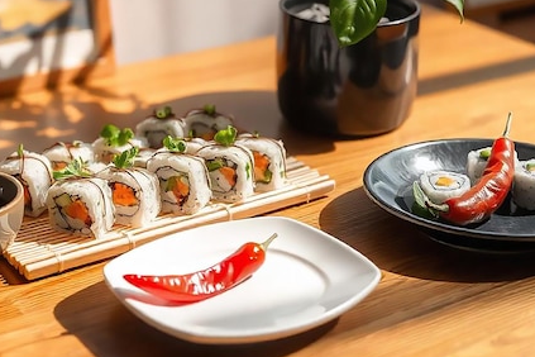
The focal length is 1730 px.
Compute the norm of the vector from the white plate at (258, 300) to the bamboo sushi mat at (118, 241). [metres]
0.120 metres.

Depth to the surface at (251, 266), please. [metres]
1.128 metres.

Range to the red chili pepper at (205, 276)? [metres]
1.112 metres.

Tell which is farther away: the black ceramic planter at (347, 71) or the white plate at (258, 300).
The black ceramic planter.

What distance is there between the surface at (449, 215) and the sushi roll at (132, 191)? [metres]
0.217 metres.

what depth is the surface at (501, 195) at
[metres]
1.177 metres.

What depth does the camera see the sushi roll at (132, 191) at? [metres]
1.186 metres.

